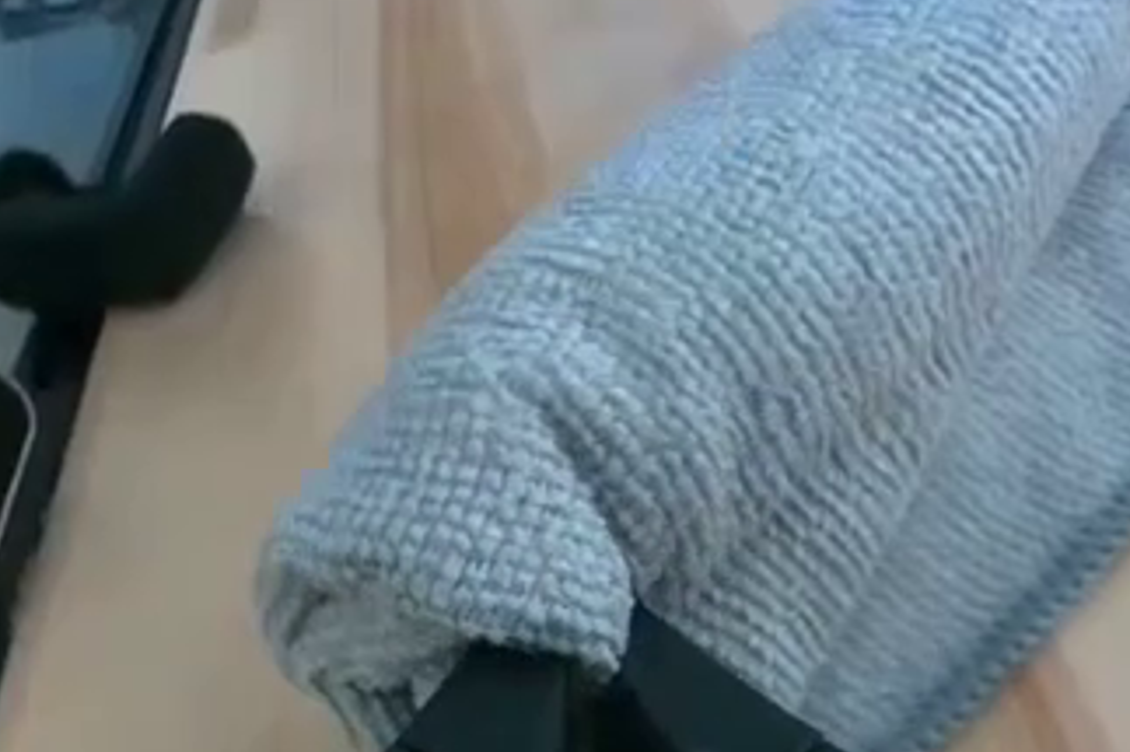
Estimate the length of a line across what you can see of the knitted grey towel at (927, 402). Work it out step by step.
Actual size ≈ 7.4 cm
Opposite edges: (652, 127), (1100, 575)
Size in pixels = √((1100 − 652)² + (575 − 127)²) = 634 px
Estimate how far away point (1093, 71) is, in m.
0.145
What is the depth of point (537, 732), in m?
0.077
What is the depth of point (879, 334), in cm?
11.8
